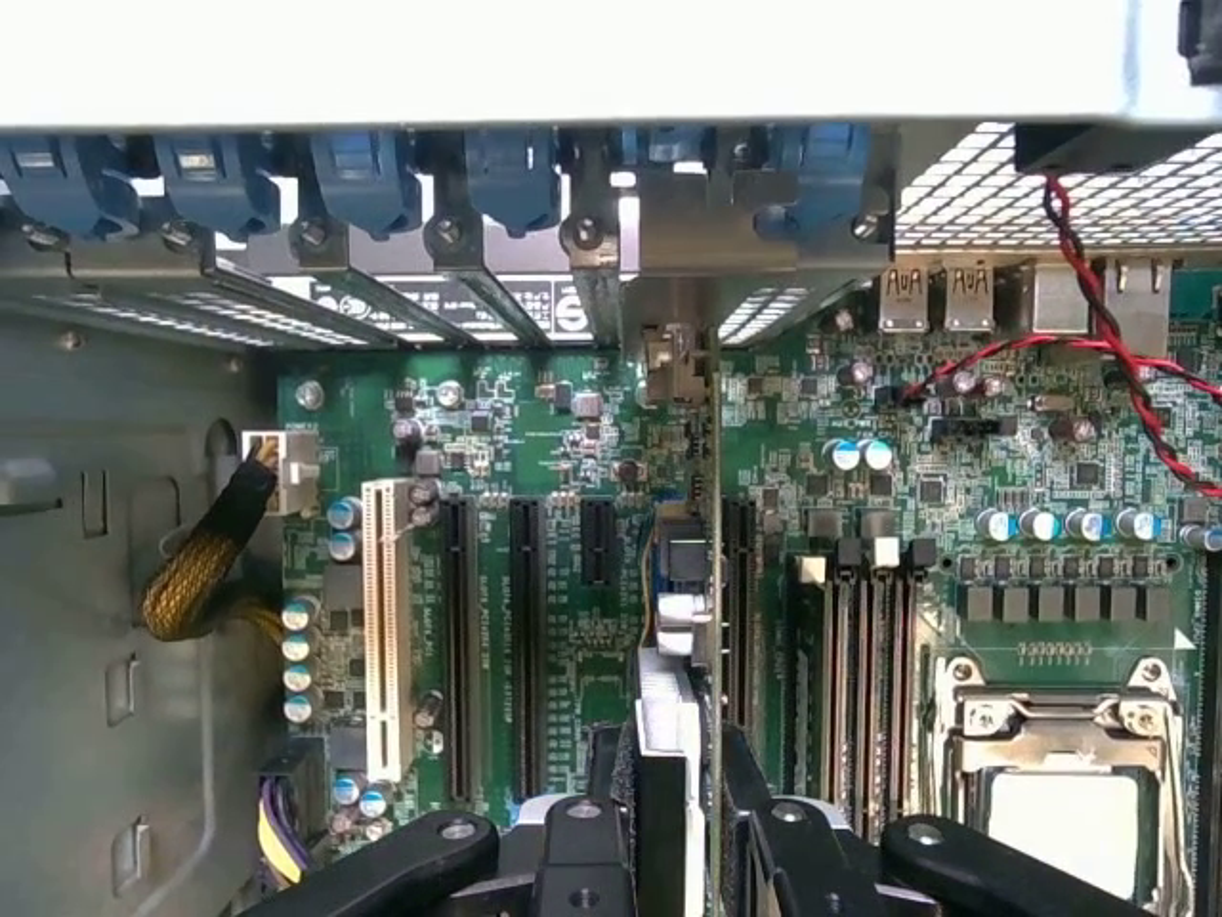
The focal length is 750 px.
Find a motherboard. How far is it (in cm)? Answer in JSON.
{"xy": [969, 591], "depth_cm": 21.5}
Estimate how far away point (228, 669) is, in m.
0.210
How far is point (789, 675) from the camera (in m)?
0.223
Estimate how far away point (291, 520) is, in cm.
22.4
